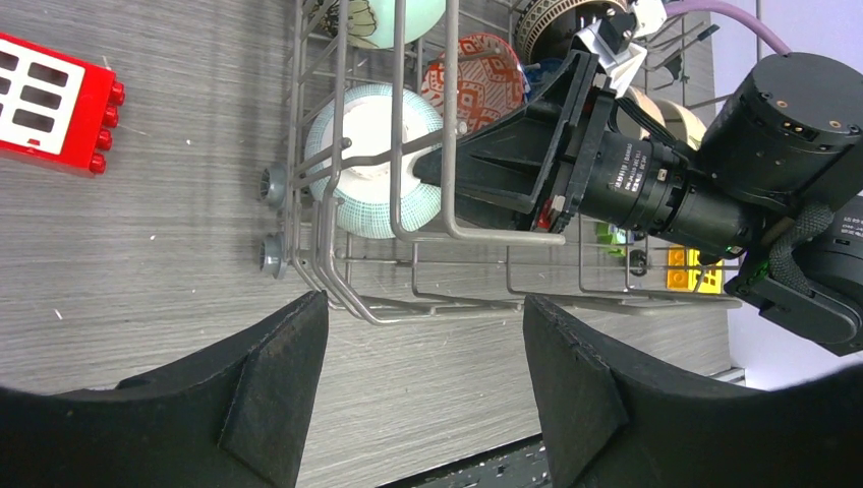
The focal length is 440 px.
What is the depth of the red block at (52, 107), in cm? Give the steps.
Real size ≈ 6.6 cm
Endpoints: (40, 165), (64, 55)
Apparent size = sqrt((64 - 40)^2 + (165 - 55)^2) = 113 px
Distance from the camera = focal length * real size / apparent size = 440 * 6.6 / 113 = 25.7 cm
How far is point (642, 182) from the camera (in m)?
0.248
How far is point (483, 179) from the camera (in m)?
0.258
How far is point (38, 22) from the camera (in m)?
0.274
